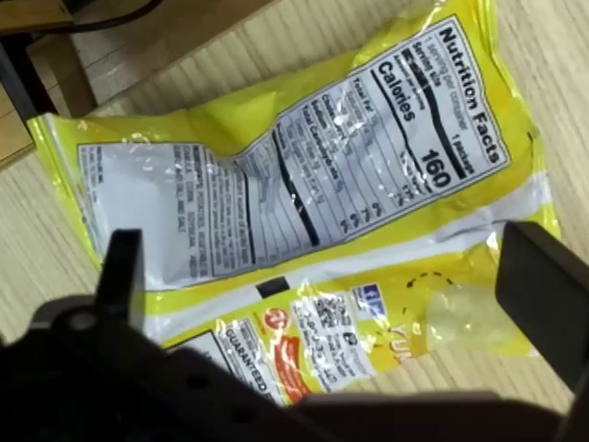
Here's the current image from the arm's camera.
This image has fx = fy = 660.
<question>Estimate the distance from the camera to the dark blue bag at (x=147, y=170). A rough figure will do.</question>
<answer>I can't answer that: there isn't a dark blue bag in the photo.</answer>
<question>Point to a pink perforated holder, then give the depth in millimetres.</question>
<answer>I can't find the pink perforated holder in this picture.</answer>
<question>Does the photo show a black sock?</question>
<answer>No.</answer>
